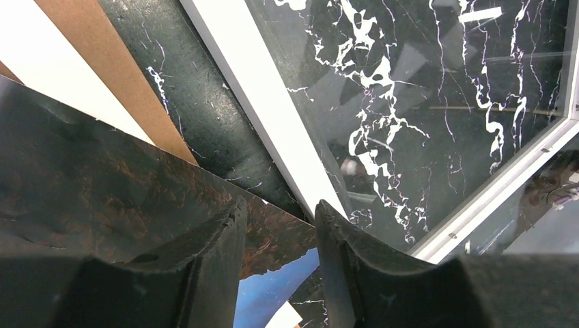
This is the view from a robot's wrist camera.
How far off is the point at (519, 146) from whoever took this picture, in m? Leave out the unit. 0.346
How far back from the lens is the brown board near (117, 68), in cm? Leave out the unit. 13.8
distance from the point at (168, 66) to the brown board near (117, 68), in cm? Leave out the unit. 2.4
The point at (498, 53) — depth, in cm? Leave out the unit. 26.4
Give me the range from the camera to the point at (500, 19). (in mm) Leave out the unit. 249
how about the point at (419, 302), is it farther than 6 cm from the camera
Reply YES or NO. NO
